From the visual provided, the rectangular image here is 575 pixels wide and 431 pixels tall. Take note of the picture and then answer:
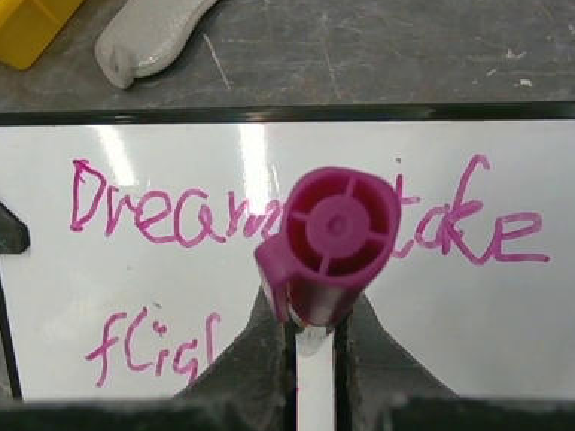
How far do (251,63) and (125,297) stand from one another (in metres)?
0.246

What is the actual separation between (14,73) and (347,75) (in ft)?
1.039

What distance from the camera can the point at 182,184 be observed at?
0.766 feet

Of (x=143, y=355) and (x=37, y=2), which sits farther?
(x=37, y=2)

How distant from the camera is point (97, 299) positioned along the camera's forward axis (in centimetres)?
26.3

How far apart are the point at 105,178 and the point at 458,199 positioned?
0.143 metres

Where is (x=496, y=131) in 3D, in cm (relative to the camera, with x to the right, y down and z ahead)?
(6.8, -2.7, 18.5)

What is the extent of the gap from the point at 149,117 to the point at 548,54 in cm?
26.6

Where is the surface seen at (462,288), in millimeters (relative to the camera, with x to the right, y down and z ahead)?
(62, 26, 201)

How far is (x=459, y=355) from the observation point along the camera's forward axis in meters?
0.208

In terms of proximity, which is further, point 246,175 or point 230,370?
point 246,175

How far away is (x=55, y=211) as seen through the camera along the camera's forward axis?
260mm

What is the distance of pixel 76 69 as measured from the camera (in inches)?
20.18

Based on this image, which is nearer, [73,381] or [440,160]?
[440,160]

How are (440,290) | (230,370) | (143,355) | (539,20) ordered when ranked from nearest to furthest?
(230,370) < (440,290) < (143,355) < (539,20)

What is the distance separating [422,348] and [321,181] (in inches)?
6.47

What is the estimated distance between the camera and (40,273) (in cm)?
27.2

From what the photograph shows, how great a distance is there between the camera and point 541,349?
0.642ft

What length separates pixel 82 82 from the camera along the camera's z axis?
502 mm

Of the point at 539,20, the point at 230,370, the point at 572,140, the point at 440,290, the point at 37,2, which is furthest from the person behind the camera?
the point at 37,2

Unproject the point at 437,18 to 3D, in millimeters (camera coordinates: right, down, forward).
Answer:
(106, -139, 407)

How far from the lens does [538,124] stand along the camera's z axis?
0.591 feet

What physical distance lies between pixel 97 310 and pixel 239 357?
184 millimetres
